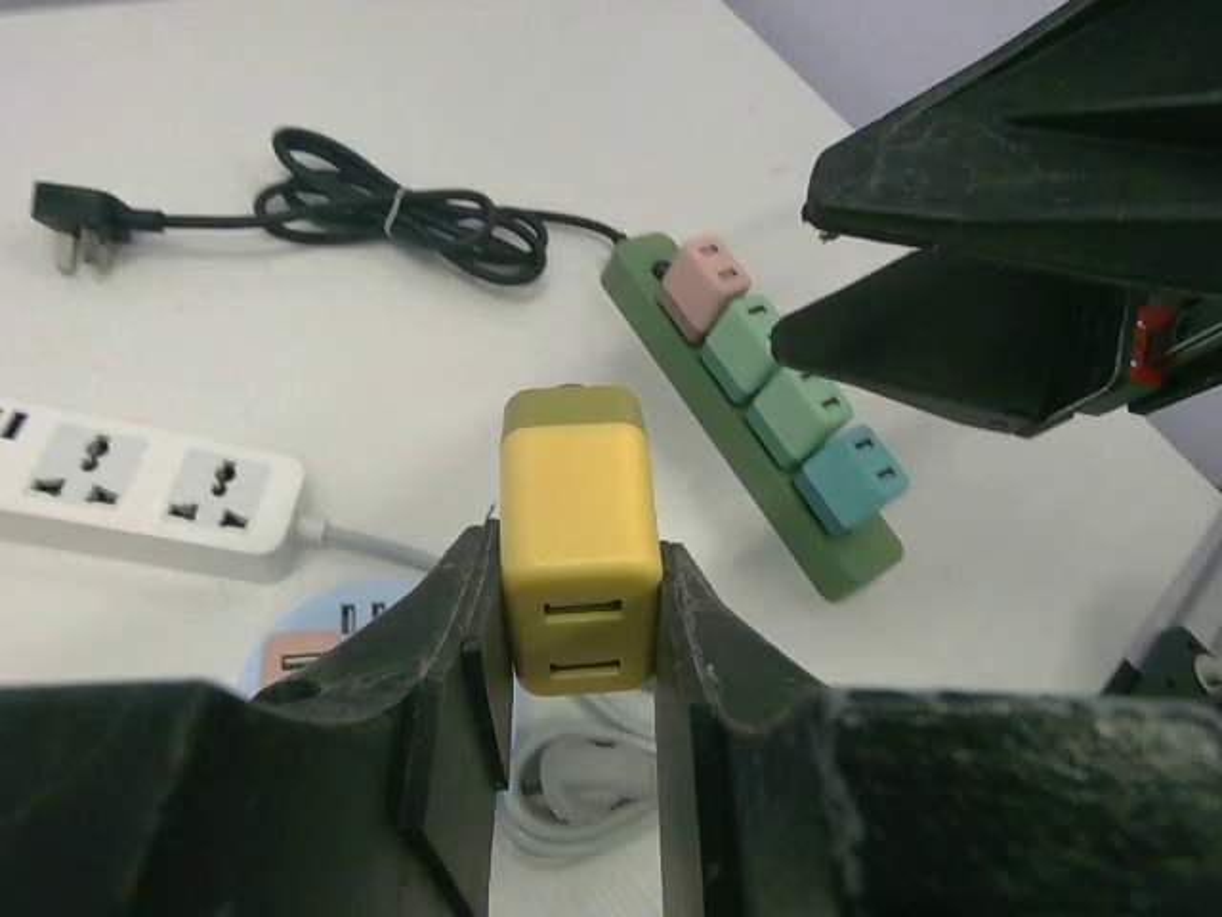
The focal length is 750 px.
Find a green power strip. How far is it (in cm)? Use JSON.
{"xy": [837, 564], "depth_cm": 39.2}
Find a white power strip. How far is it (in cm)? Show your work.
Position in the image: (96, 486)
Endpoints: (133, 559), (155, 429)
Size in the image = √((155 − 133)² + (559 − 429)²) = 132 px
True size ≈ 5.4 cm
Distance = focal length × true size / size in the image = 750 × 5.4 / 132 = 30.7 cm
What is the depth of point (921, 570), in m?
0.44
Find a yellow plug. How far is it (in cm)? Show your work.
Position in the image: (579, 520)
Endpoints: (501, 545), (657, 534)
Size in the image = √((657 − 501)² + (545 − 534)²) = 156 px
True size ≈ 2.5 cm
Distance = focal length × true size / size in the image = 750 × 2.5 / 156 = 12.0 cm
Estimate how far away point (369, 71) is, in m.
0.51
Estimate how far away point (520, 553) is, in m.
0.12
